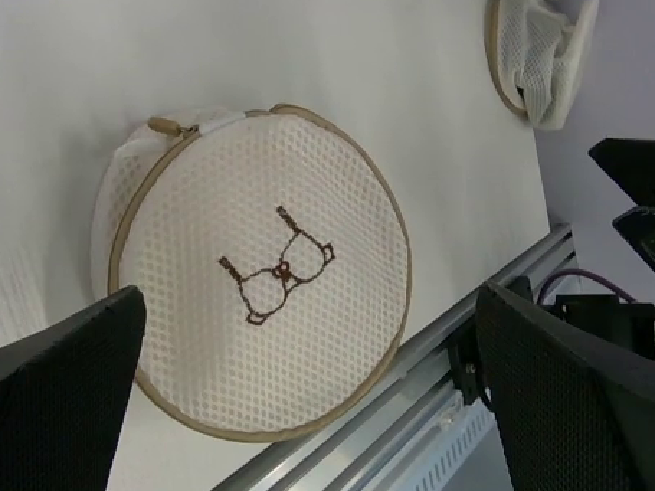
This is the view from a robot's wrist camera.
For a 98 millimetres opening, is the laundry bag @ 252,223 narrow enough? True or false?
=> false
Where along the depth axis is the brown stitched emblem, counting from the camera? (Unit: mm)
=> 273 millimetres
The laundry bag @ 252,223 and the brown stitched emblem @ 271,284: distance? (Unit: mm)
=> 31 millimetres
